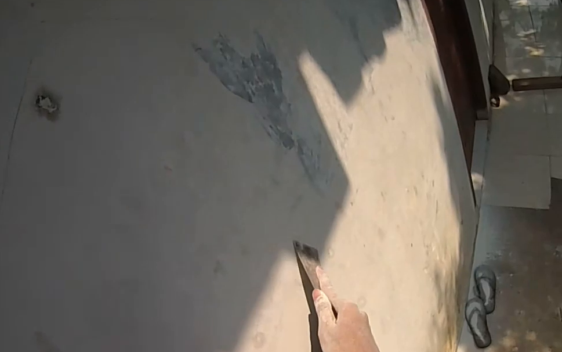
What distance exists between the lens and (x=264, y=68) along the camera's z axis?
1.407 ft

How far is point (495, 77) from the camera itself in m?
2.240

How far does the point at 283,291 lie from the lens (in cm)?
44.3

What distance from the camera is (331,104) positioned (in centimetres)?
54.6

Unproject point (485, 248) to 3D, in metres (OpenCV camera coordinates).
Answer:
(1.026, 0.342, 1.565)

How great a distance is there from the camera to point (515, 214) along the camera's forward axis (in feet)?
5.166

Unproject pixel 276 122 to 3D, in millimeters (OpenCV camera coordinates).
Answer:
(-7, -67, 445)

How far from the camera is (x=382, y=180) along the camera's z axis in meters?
0.685

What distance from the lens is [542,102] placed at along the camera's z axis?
77.14 inches

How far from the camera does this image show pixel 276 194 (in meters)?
0.442

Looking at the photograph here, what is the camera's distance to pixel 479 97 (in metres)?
2.075

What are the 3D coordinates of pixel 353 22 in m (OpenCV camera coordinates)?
(0.115, -0.284, 0.603)
